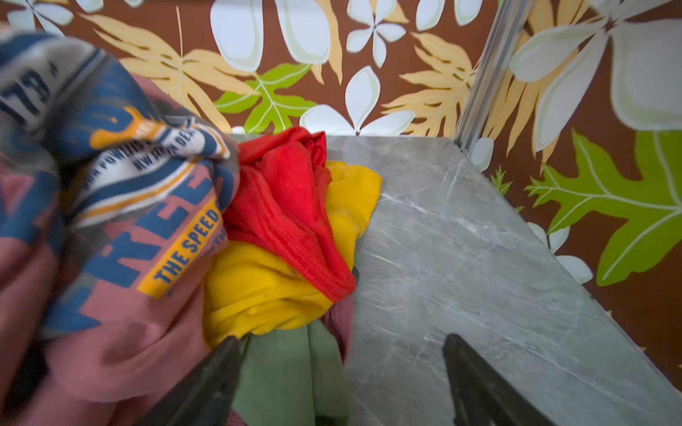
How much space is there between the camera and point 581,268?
0.966 feet

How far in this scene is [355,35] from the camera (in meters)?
0.392

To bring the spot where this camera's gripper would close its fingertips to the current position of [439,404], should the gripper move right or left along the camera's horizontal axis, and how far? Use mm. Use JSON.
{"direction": "right", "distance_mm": 67}

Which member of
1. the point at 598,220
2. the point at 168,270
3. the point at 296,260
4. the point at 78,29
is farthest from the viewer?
the point at 78,29

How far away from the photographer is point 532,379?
174 millimetres

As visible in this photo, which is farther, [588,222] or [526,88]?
[526,88]

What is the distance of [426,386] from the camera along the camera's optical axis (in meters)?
0.167

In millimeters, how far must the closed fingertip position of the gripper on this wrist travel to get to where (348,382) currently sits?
94

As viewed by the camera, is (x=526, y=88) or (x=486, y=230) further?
(x=526, y=88)

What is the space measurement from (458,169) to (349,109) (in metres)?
0.225

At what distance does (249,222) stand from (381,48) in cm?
38.3

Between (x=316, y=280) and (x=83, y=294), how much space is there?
100 millimetres

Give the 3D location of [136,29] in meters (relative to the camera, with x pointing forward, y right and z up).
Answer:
(0.368, -0.315, 0.263)

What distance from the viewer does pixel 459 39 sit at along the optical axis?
1.326 feet

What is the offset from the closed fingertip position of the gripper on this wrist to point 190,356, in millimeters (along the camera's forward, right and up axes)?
(18, -69, -13)

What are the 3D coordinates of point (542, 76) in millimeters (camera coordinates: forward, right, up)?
(343, 289, 181)

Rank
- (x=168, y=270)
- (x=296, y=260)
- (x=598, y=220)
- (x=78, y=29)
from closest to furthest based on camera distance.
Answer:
(x=168, y=270)
(x=296, y=260)
(x=598, y=220)
(x=78, y=29)

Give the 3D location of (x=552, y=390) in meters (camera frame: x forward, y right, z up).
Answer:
(0.169, 0.150, -0.119)

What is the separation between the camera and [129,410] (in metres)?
0.101

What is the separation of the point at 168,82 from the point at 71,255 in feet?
1.403

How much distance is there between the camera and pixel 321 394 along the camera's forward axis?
140 millimetres

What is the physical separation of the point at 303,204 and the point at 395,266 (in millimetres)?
116

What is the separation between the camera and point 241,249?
16.5cm

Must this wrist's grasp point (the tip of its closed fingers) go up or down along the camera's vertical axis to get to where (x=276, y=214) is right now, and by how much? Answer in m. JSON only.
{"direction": "up", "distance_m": 0.049}

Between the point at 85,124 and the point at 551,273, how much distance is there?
1.225 feet

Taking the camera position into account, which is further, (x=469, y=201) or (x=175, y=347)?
(x=469, y=201)

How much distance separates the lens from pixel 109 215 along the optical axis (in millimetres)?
113
